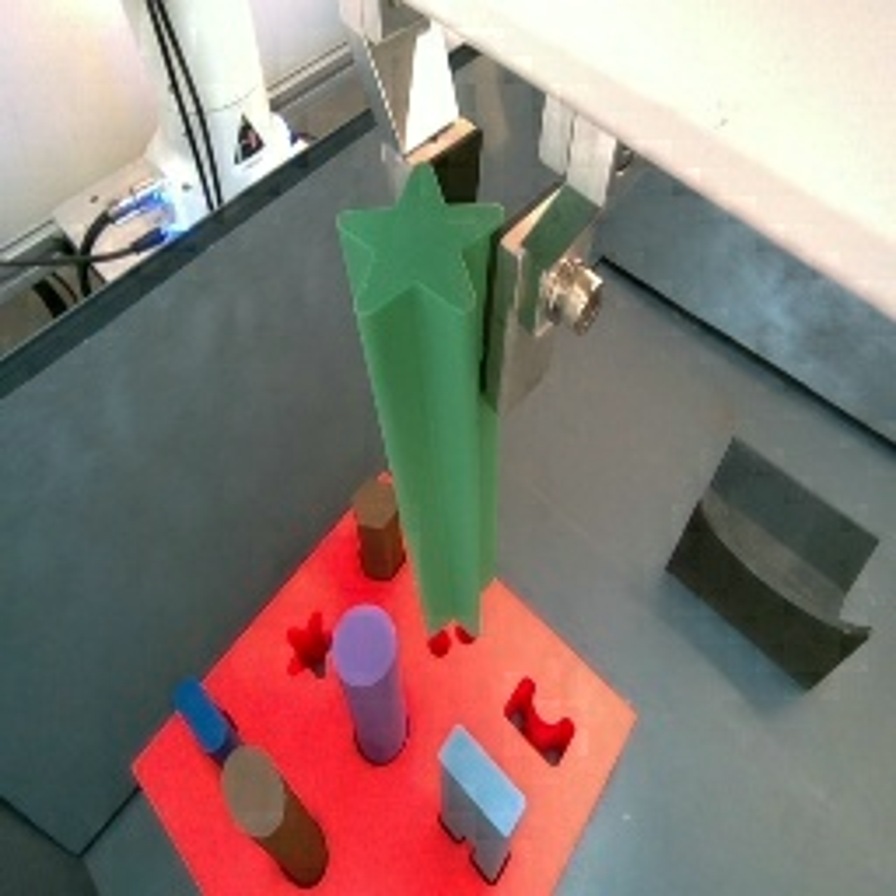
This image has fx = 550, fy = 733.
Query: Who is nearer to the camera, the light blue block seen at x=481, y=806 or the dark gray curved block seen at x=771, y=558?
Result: light blue block
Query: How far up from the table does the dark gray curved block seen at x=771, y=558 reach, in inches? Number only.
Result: 2.5
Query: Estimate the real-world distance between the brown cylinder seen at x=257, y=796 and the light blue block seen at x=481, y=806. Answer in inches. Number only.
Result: 3.9
